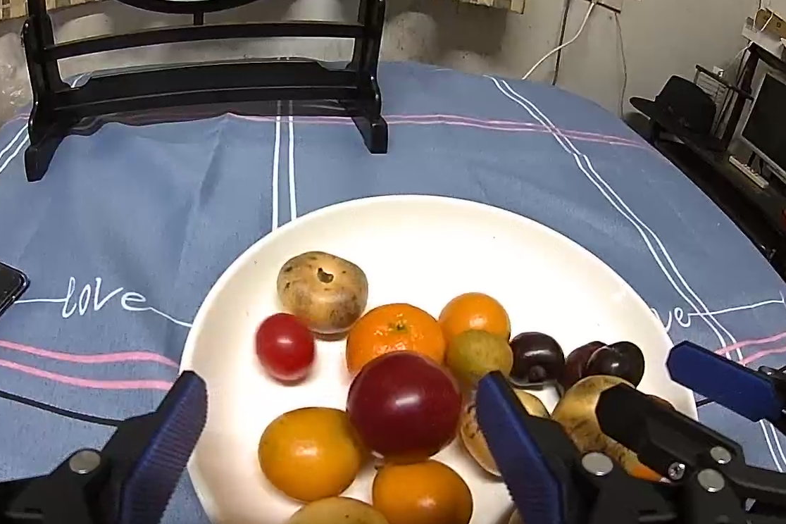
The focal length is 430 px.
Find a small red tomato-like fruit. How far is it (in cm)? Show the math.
Position in the image: (285, 345)
Edge pixels: (262, 321), (308, 374)
Size in pixels = sqrt((308 - 262)^2 + (374 - 321)^2) = 70 px
Actual size: about 3.1 cm
Distance from the camera = focal length * actual size / size in pixels = 430 * 3.1 / 70 = 19.0 cm
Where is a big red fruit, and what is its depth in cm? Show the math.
Position in the image: (402, 406)
Edge pixels: (358, 437), (450, 375)
Size in pixels = sqrt((450 - 358)^2 + (437 - 375)^2) = 111 px
Actual size: about 3.7 cm
Distance from the camera = focal length * actual size / size in pixels = 430 * 3.7 / 111 = 14.3 cm
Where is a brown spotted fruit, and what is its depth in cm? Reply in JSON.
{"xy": [321, 289], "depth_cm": 20.6}
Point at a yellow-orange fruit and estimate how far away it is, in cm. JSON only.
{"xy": [308, 455], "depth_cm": 13.6}
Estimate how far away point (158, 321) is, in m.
0.215
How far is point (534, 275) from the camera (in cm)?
25.4
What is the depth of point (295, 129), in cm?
42.2
